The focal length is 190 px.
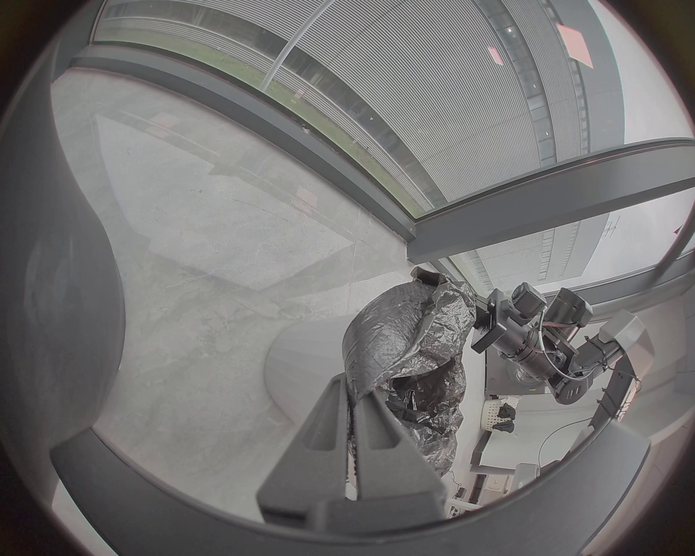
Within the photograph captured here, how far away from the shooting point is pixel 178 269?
0.727ft

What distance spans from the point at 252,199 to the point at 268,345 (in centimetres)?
27.5

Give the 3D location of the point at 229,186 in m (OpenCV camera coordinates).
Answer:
(-0.224, -0.174, 0.296)

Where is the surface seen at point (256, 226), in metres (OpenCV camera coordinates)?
(-0.172, -0.098, 0.326)

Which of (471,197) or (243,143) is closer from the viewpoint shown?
(243,143)

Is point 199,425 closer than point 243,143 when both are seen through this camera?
Yes

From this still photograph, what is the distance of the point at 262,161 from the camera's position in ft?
1.158

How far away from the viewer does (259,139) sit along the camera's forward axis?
0.354 m

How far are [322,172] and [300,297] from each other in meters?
0.335

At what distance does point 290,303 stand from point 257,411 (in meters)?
0.202

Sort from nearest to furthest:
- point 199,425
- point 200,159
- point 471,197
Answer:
1. point 199,425
2. point 200,159
3. point 471,197

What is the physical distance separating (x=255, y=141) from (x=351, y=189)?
283 millimetres

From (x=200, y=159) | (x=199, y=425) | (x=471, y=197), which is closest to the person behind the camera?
(x=199, y=425)

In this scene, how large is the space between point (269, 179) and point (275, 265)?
0.636 ft

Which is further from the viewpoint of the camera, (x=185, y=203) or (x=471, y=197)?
(x=471, y=197)

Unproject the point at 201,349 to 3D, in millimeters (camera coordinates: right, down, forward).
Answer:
(-217, 106, 225)

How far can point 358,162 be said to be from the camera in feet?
1.669

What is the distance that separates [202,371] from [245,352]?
0.243 ft

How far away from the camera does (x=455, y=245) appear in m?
0.566

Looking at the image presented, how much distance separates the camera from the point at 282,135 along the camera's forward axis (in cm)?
36.3

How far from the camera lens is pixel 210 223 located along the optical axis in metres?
0.266

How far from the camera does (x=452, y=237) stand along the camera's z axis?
57.9 cm

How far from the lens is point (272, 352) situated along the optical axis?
29.6 centimetres
